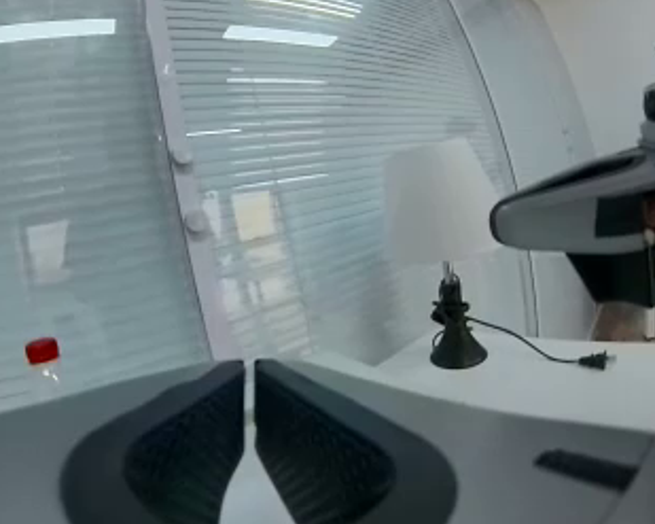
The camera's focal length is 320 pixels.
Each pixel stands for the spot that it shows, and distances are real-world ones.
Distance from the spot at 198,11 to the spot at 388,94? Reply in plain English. I'd say 43.6 centimetres.
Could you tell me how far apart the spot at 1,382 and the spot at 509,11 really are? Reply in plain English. Close to 224.3 centimetres.
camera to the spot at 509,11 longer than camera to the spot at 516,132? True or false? true
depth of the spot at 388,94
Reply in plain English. That's 66.0 centimetres.
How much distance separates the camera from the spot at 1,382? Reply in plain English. Looks like 25.7 centimetres.
